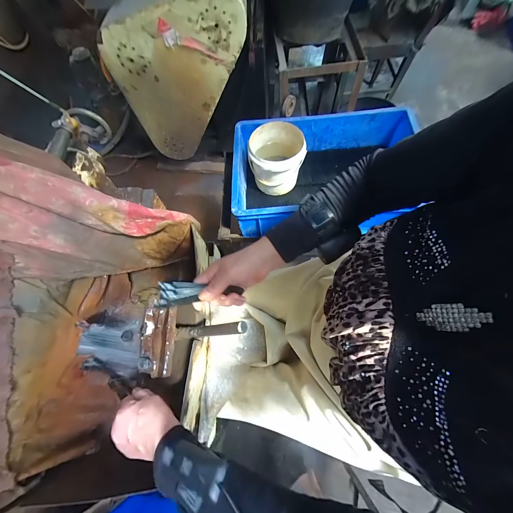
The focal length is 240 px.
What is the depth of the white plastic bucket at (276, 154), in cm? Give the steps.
Edges: (276, 121), (276, 196)
Physical size ≈ 22.6 cm
Apparent size = 196 − 121 = 75 px
Distance from the camera = focal length × physical size / apparent size = 240 × 22.6 / 75 = 72.3 cm
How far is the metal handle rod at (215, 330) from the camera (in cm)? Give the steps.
Edges: (174, 334), (247, 326)
Physical size ≈ 13.0 cm
Apparent size = √((247 − 174)² + (334 − 326)²) = 73 px
Distance from the camera = focal length × physical size / apparent size = 240 × 13.0 / 73 = 42.7 cm
